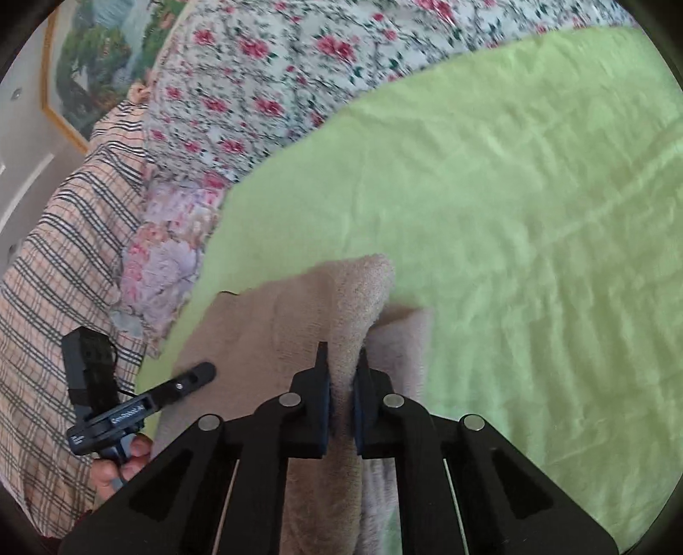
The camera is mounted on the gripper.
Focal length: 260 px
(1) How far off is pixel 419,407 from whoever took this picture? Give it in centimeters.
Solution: 7 cm.
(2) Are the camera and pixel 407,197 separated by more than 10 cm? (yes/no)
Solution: Yes.
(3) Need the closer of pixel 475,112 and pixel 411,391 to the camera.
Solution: Pixel 411,391.
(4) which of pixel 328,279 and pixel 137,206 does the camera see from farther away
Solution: Pixel 137,206.
